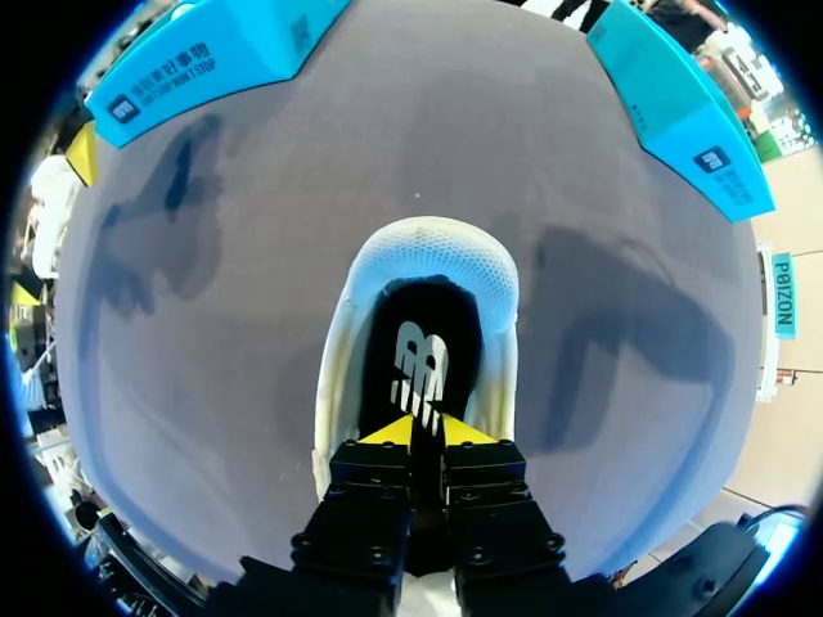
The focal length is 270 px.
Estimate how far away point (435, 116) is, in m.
0.181
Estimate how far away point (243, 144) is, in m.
0.161
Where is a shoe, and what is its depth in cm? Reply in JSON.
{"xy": [421, 341], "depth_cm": 11.4}
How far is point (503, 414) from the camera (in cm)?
9.5
